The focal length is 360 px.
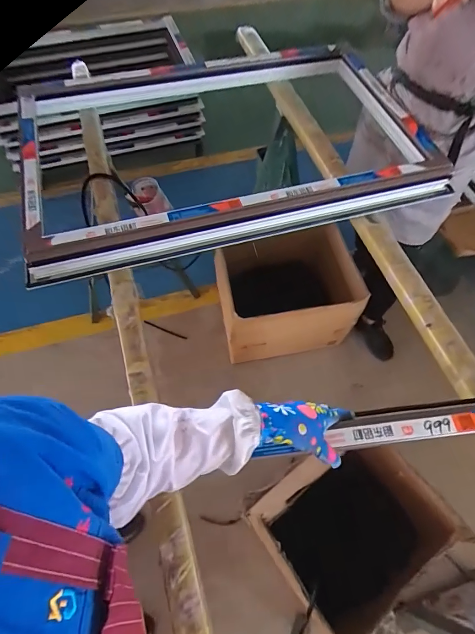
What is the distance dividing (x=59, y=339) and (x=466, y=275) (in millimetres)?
1946

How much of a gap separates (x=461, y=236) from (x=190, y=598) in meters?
1.534

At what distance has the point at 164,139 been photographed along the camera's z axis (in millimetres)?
2014

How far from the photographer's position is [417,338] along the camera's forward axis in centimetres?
150.3

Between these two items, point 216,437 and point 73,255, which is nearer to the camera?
point 216,437

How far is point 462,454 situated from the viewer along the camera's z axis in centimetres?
150.6

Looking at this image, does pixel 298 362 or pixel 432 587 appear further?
pixel 298 362

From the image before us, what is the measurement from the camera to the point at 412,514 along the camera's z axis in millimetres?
1010

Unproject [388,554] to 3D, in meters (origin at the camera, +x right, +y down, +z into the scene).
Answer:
(0.428, 0.670, 1.014)

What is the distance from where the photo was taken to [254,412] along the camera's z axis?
479mm

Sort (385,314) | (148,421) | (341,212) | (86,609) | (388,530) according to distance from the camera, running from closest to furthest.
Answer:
1. (86,609)
2. (148,421)
3. (341,212)
4. (388,530)
5. (385,314)

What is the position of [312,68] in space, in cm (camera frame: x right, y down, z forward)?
(23.4, -77.1, 111.3)

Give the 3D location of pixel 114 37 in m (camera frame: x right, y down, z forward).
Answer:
(-0.599, -1.360, 1.749)

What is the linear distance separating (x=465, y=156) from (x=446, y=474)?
127.1 centimetres

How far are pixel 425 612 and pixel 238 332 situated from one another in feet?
3.470

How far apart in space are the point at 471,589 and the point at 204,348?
50.69 inches

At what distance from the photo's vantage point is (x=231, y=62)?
0.986 metres

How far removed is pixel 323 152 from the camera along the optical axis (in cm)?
122.1

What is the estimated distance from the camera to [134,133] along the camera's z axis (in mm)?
1880

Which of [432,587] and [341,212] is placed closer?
[341,212]

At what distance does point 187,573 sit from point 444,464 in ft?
4.736

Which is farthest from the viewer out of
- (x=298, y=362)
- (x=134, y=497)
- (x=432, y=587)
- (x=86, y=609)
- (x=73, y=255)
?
(x=298, y=362)

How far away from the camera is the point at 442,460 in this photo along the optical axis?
5.071ft
